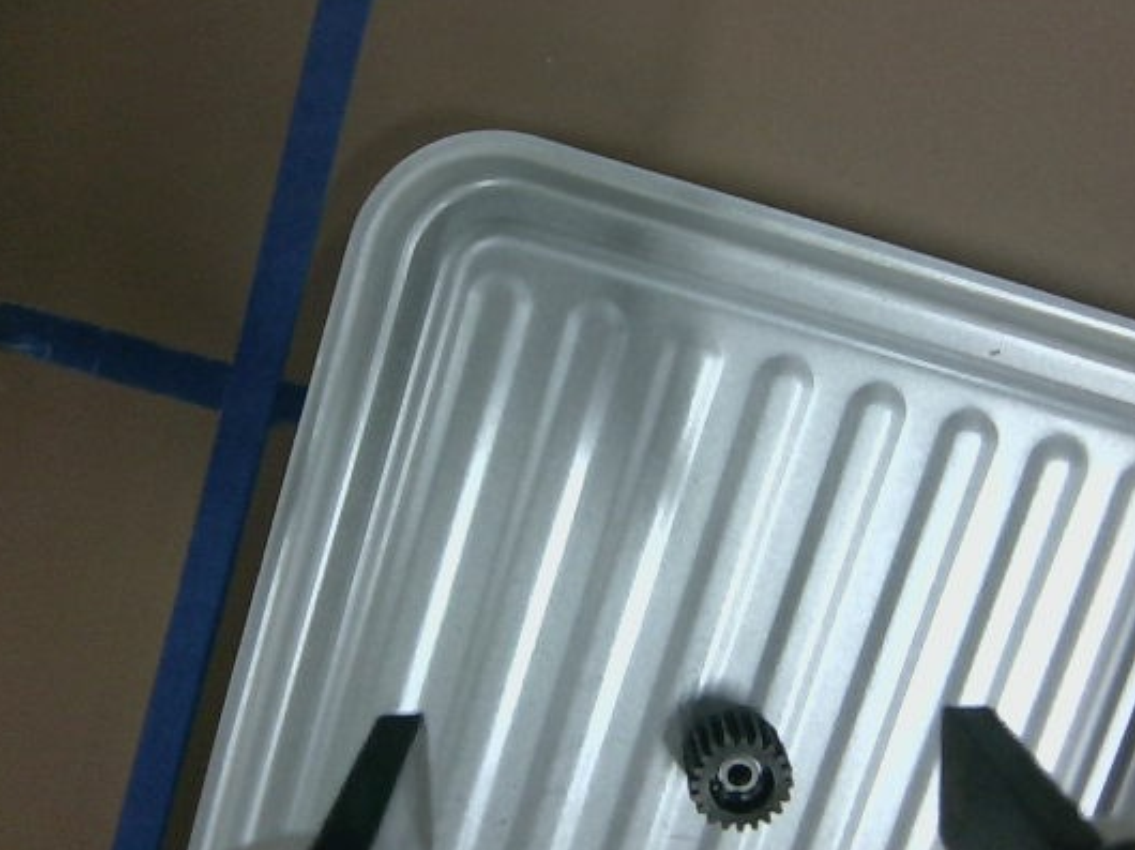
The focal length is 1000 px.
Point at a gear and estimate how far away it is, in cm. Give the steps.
Location: (737, 763)
Opposite edges: (690, 789), (783, 750)
Size in pixels = √((783 - 690)² + (789 - 750)²) = 101 px
Actual size ≈ 2.0 cm
Depth = focal length · actual size / size in pixels = 1000 · 2.0 / 101 = 19.8 cm
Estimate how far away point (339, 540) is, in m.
0.203
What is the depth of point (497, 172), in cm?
19.1
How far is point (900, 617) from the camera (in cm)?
21.1
